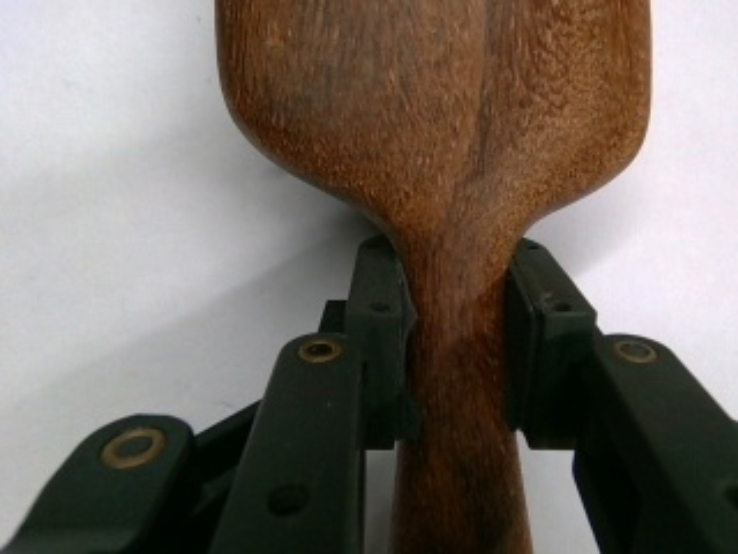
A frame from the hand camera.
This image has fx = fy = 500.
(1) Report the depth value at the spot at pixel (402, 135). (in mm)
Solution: 74 millimeters
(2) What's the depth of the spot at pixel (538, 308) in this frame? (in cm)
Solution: 7.0 centimeters
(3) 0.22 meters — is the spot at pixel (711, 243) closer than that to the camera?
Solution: yes
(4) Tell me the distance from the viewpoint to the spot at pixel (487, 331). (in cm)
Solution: 7.7 centimeters
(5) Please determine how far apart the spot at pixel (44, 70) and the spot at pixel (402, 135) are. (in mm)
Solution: 93 millimeters
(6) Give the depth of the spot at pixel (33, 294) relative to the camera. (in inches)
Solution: 4.4 inches
